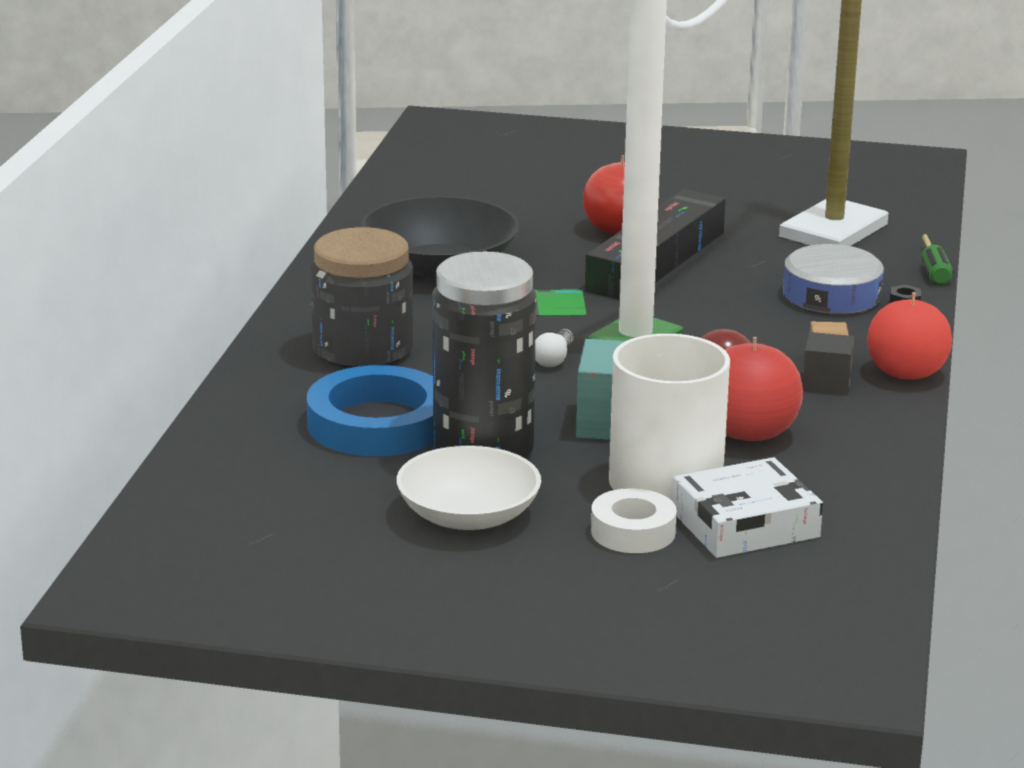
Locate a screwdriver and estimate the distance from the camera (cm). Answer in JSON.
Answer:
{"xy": [936, 263], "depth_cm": 205.2}

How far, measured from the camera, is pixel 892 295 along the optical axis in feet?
6.586

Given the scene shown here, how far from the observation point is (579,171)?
2306 mm

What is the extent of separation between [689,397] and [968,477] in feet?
7.004

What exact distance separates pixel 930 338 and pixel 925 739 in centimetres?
130.3

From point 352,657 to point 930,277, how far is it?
0.777m

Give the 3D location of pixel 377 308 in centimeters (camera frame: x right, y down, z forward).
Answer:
(-10.8, -6.0, 186.2)

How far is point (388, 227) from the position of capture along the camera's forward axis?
6.918ft

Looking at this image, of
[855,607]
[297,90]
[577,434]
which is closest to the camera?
[855,607]

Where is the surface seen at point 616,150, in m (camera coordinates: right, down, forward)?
(0.106, -0.237, 2.362)

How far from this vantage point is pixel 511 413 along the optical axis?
1.713m

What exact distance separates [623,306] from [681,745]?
1233 mm

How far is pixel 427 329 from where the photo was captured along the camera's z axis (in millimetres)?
1962

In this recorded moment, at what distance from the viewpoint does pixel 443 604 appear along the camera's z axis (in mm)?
1561

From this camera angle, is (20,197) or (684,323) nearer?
(20,197)

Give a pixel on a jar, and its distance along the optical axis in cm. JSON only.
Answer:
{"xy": [484, 353], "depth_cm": 168.5}

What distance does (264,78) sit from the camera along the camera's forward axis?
228.5cm

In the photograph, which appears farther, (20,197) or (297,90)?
(297,90)

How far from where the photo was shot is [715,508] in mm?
1625
